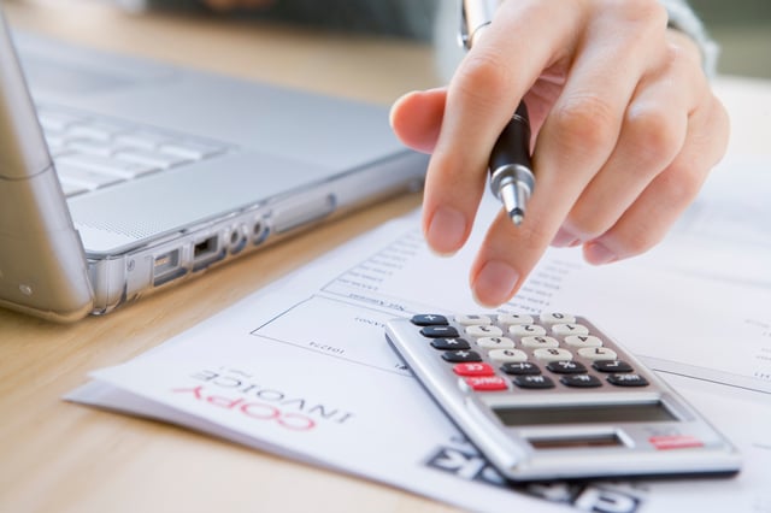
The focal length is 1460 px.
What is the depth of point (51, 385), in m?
0.428
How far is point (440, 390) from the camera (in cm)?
41.6
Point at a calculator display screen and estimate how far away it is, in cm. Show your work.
Location: (584, 414)
Edge pixels: (498, 417), (671, 414)
Size in pixels = √((671 − 498)² + (417 − 414)²) = 173 px
Real size ≈ 4.8 cm
Depth = focal length × real size / size in pixels = 1460 × 4.8 / 173 = 40.5 cm
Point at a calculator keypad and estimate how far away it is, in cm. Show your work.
Location: (528, 353)
Edge pixels: (419, 331), (646, 379)
Size in pixels = √((646 − 419)² + (379 − 331)²) = 232 px
Real size ≈ 7.0 cm
Depth = focal length × real size / size in pixels = 1460 × 7.0 / 232 = 44.1 cm
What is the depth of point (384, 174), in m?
0.629
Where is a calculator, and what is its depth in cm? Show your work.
Location: (557, 399)
Edge pixels: (386, 334), (740, 464)
Size in pixels = √((740 − 386)² + (464 − 334)²) = 377 px
Real size ≈ 10.7 cm
Depth = focal length × real size / size in pixels = 1460 × 10.7 / 377 = 41.4 cm
